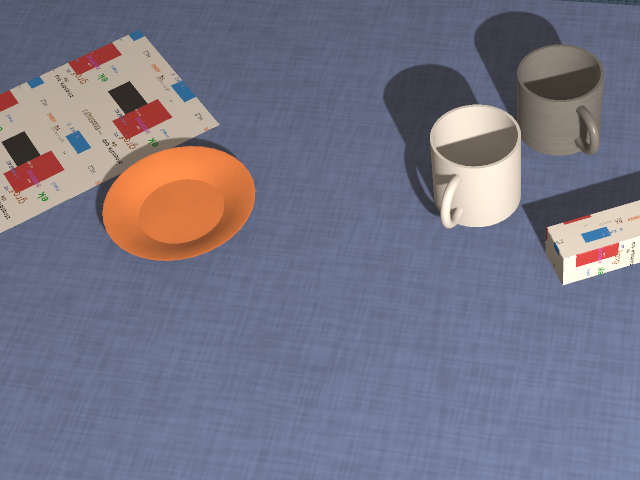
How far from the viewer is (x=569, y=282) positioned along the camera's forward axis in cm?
127.6

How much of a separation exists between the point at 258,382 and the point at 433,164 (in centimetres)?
28.2

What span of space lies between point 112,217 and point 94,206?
0.046 metres

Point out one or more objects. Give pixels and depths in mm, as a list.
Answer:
- plate (178,203): 1403 mm

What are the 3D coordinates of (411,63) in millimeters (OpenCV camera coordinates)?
(106, -204, 1513)

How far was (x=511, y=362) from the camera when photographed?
1.225m

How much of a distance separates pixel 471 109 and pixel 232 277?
29.7 cm

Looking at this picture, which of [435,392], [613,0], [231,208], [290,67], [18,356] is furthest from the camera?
[613,0]

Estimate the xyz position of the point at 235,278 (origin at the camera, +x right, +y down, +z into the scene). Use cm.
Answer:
(-8.6, 3.9, 133.1)

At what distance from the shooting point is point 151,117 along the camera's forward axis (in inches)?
59.16

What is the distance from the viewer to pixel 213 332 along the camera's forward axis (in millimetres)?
1289

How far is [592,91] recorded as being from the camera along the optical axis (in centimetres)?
133.8

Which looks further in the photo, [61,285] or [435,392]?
[61,285]

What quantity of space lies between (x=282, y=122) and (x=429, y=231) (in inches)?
9.32

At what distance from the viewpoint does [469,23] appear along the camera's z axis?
1547 millimetres

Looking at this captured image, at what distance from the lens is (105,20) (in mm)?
1629

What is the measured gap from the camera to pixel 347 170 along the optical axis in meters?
1.412

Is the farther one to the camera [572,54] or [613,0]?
[613,0]
